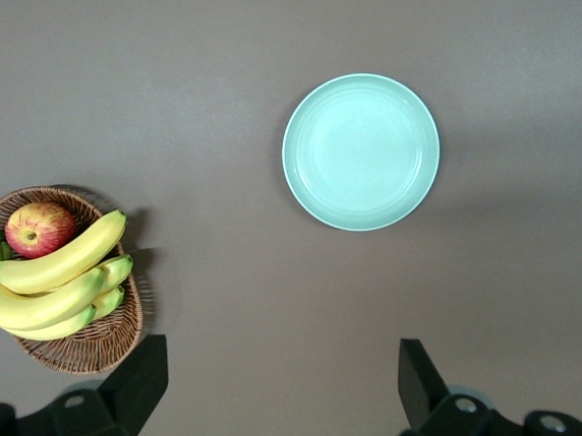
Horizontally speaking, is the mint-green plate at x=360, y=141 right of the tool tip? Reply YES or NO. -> YES
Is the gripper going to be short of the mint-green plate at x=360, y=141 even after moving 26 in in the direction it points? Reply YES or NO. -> NO
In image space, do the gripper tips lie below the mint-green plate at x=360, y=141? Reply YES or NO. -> YES
